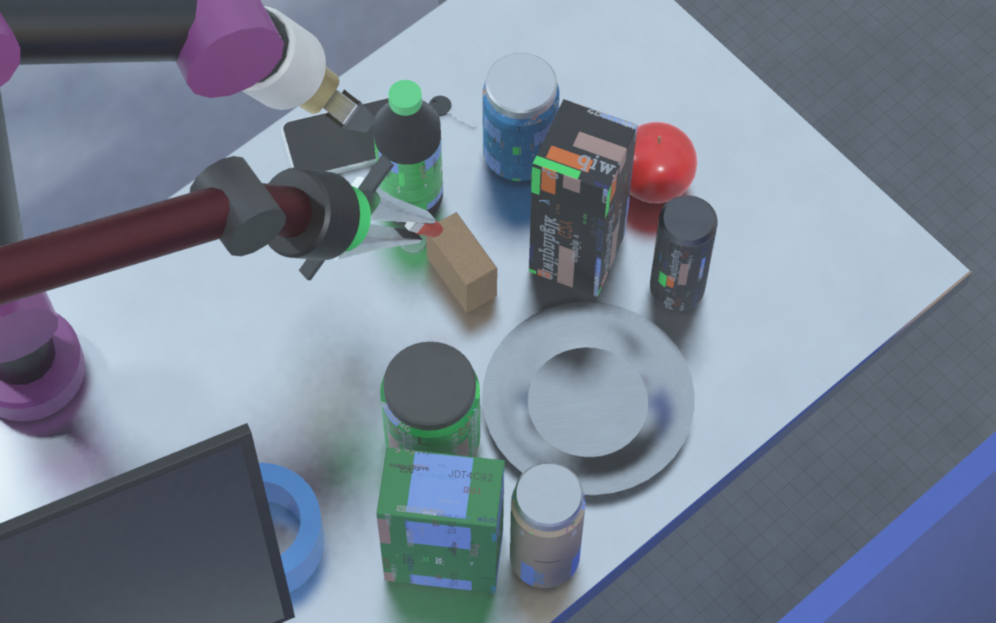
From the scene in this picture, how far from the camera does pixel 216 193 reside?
1.706 meters

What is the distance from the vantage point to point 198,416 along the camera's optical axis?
6.628ft

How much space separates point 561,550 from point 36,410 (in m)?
0.506

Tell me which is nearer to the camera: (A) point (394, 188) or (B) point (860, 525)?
(A) point (394, 188)

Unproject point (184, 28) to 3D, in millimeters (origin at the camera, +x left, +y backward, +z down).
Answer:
(235, -1641, -212)

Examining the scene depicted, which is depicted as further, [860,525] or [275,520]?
[860,525]

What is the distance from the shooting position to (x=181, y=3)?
1640 millimetres

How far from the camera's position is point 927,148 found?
3.201 metres

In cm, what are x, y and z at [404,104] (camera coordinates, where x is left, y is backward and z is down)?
(8.4, -196.4, -18.5)

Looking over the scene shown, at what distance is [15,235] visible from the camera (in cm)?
179.5

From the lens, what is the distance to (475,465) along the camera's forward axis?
71.85 inches

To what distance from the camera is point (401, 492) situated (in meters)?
1.814

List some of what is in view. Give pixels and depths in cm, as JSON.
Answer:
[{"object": "jar", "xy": [517, 113], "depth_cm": 202.6}, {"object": "box", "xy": [580, 196], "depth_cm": 192.8}]

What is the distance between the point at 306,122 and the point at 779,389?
0.532m

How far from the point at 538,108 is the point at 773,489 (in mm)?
1076

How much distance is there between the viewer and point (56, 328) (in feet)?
6.265

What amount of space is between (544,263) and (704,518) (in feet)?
3.148

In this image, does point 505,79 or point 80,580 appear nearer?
point 80,580
